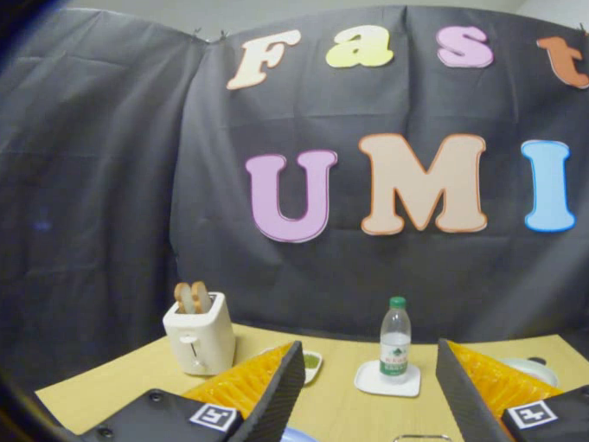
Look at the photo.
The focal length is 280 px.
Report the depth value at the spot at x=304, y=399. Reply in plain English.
46.5 cm from the camera.

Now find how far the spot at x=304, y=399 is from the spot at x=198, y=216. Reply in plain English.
About 80.3 cm apart.

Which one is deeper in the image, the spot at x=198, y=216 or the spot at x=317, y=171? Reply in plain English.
The spot at x=198, y=216 is the farther one.

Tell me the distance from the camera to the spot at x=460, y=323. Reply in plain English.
I'd estimate 65.1 cm.

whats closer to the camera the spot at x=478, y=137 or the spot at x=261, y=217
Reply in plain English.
The spot at x=478, y=137, by the look of it.

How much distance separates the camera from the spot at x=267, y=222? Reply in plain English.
Approximately 91.1 cm.

